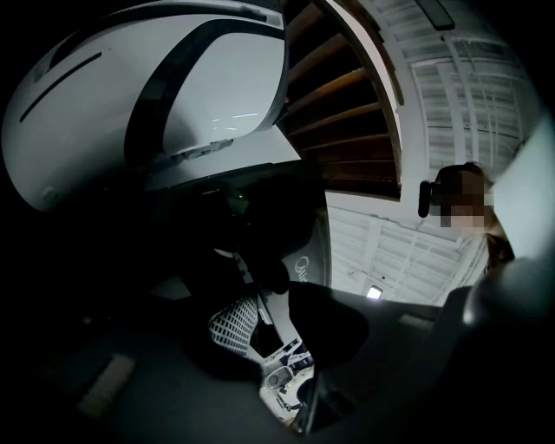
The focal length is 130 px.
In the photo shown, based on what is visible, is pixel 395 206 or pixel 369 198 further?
pixel 369 198

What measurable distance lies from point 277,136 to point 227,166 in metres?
0.777

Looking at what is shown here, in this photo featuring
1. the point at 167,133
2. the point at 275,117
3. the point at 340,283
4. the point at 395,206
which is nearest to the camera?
the point at 167,133

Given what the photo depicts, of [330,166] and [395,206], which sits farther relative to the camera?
[330,166]

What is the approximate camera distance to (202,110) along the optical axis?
0.216 metres

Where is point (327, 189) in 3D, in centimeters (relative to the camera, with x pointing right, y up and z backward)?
(91.3, 55.1, -218.5)

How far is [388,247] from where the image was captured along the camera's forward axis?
1648mm

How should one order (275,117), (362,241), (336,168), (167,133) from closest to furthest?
(167,133) → (275,117) → (336,168) → (362,241)

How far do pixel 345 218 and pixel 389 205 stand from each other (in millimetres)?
972

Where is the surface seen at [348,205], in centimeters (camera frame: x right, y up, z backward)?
(106.4, 22.9, -176.9)

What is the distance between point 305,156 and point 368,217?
1.273m

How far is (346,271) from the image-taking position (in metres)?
2.627

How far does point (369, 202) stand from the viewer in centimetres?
145.9

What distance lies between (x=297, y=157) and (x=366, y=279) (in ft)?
8.072

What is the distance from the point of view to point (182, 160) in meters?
0.865

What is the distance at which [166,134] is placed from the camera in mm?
207

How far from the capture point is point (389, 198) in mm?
1272

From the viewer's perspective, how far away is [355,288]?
2.424 meters

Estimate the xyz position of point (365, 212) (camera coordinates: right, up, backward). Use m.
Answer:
(1.217, 0.118, -1.569)

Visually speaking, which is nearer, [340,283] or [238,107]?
[238,107]

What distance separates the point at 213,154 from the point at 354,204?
6.261 ft

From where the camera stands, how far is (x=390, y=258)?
166.3cm

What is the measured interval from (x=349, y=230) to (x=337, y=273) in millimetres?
1319
